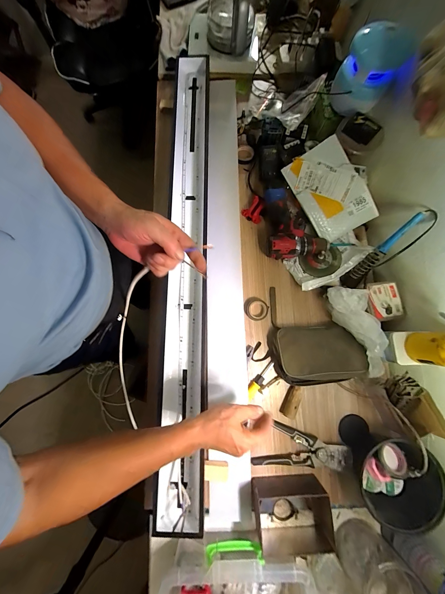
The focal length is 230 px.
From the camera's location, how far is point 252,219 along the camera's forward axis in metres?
0.65

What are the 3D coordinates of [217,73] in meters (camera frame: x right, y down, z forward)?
(-0.017, -0.706, 0.696)

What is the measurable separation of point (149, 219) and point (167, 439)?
12.63 inches

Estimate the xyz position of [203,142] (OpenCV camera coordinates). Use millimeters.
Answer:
(-57, -438, 631)

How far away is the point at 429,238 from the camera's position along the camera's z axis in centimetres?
50.7

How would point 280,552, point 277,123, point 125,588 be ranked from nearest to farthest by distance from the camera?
1. point 280,552
2. point 277,123
3. point 125,588

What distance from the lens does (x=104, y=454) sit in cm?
31.5

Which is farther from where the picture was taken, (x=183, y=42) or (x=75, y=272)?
(x=183, y=42)

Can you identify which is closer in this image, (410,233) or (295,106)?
(410,233)

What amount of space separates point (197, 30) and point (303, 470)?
123.4cm

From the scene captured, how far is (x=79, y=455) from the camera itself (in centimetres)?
30.4

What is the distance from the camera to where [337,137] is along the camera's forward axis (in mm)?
570

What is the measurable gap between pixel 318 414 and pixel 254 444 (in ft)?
0.88

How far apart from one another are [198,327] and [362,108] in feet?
2.18

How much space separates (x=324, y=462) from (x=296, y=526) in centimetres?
15.0

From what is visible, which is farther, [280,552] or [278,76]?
[278,76]

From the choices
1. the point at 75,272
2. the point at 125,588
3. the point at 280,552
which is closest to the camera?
the point at 75,272

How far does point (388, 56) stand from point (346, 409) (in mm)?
813

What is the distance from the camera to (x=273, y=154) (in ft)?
2.02

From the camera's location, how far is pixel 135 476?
0.33m

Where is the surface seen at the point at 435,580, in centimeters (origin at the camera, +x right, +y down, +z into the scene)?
(37.7, 50.3, 47.5)

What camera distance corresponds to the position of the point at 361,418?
59.3 centimetres

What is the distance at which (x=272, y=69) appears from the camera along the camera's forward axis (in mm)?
717
